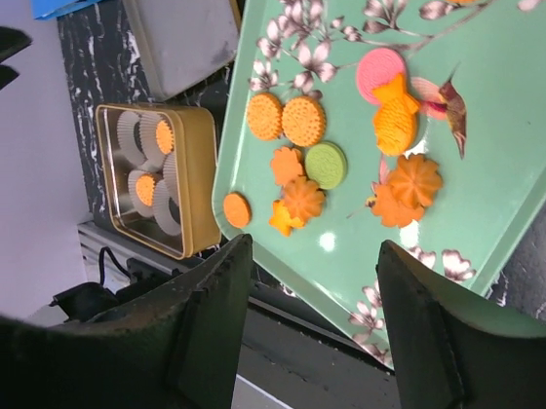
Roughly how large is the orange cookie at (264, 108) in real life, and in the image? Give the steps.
Actual span ≈ 4.7 cm
Edge pixels: (264, 92), (264, 139)
Span in pixels = 139 − 92 = 47 px
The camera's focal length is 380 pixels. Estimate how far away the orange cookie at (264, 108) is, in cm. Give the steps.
Distance from the camera = focal length × actual span ÷ span in pixels = 380 × 4.7 ÷ 47 = 38.0 cm
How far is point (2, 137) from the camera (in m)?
0.663
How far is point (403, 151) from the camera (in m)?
0.303
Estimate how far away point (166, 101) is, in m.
0.508
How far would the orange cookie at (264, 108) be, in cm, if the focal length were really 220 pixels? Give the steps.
Distance from the camera = focal length × actual span ÷ span in pixels = 220 × 4.7 ÷ 47 = 22.0 cm
